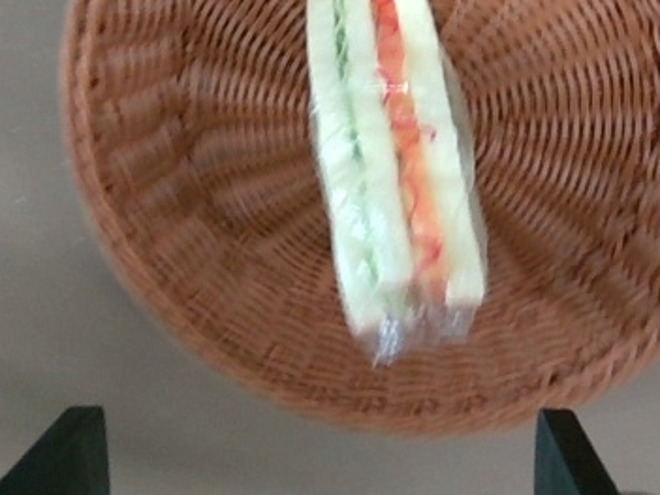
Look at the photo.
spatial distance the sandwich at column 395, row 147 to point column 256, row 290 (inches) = 6
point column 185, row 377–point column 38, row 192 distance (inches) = 5
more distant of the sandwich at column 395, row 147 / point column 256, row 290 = point column 256, row 290
